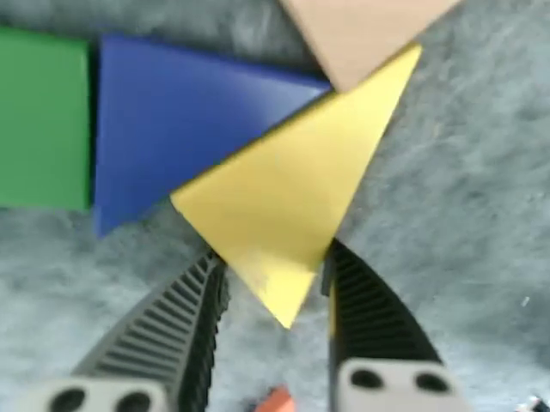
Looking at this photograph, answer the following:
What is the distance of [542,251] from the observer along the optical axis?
0.507 ft

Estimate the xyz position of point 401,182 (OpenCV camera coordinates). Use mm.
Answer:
(39, -8, 118)

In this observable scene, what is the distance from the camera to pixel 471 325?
0.17 meters

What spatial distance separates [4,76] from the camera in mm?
76

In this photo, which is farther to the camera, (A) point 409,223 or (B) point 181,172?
(A) point 409,223

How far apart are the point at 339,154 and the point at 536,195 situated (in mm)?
83

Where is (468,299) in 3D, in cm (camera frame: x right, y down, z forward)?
(7.9, 3.7, 15.9)

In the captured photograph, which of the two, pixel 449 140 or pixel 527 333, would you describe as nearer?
pixel 449 140

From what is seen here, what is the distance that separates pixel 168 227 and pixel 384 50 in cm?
7.0

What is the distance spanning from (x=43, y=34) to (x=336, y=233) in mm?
90

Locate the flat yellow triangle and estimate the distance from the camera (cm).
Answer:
(284, 180), 10.2 cm

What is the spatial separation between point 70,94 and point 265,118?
4.2 centimetres

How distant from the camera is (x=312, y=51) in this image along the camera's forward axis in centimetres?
9.0

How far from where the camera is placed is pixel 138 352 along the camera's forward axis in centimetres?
8.2

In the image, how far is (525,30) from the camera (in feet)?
0.34

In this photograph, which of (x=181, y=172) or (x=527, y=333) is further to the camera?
(x=527, y=333)

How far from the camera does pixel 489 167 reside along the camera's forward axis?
0.12 meters

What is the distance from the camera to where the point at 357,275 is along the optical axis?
10.9 centimetres
